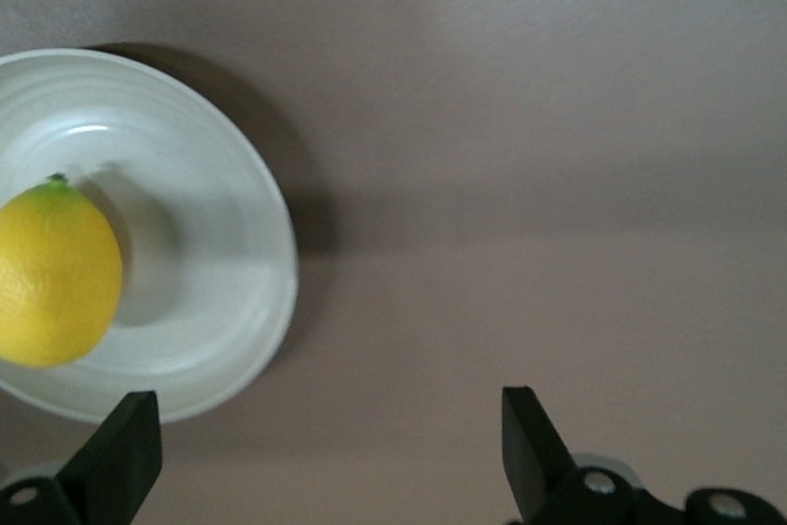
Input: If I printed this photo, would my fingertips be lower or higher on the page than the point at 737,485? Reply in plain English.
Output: The fingertips are higher in the photo.
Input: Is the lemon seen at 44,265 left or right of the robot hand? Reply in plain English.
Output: To grasp the lemon seen at 44,265, the jaws have to slide left.
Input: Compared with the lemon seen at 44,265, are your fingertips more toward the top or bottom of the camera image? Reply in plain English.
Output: The fingertips are nearer the bottom of the camera image than the lemon seen at 44,265.
